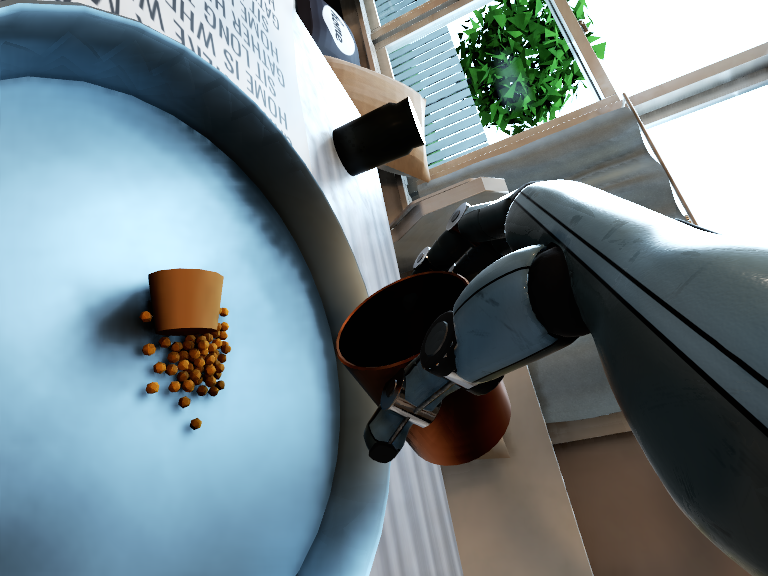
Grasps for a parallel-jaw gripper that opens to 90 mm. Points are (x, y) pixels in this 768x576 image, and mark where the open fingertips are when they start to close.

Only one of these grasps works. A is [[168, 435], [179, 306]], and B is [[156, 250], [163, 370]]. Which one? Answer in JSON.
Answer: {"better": "B", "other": "finger_hits_object"}

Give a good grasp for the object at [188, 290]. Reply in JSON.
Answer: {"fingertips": [[167, 373], [168, 254]]}

